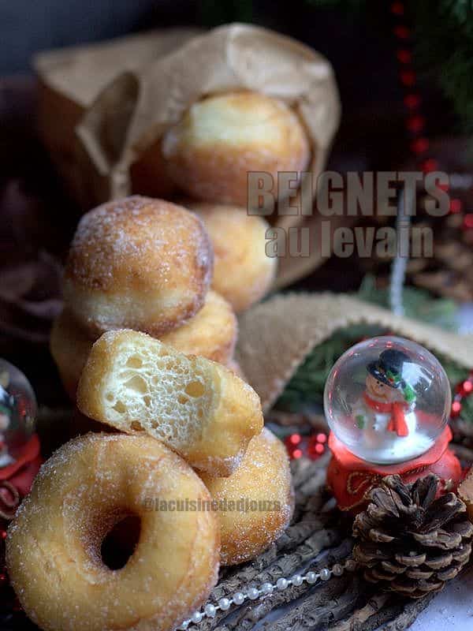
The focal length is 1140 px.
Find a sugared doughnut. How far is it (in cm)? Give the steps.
Location: (184, 338)
Opposite edges: (51, 352), (236, 327)
Size in the image = sqrt((236 - 51)^2 + (352 - 327)^2) = 187 px
Physical size: about 8.3 cm
Distance from the camera = focal length * physical size / size in the image = 1140 * 8.3 / 187 = 50.6 cm
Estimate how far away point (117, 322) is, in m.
0.485
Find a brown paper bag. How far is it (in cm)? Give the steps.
Location: (162, 92)
Opposite edges: (41, 113), (337, 90)
Size in the image = sqrt((337 - 41)^2 + (113 - 90)^2) = 297 px
Physical size: about 15.8 cm
Distance from the camera = focal length * physical size / size in the image = 1140 * 15.8 / 297 = 60.6 cm
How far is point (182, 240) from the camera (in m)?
0.490
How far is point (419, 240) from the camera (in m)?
0.682
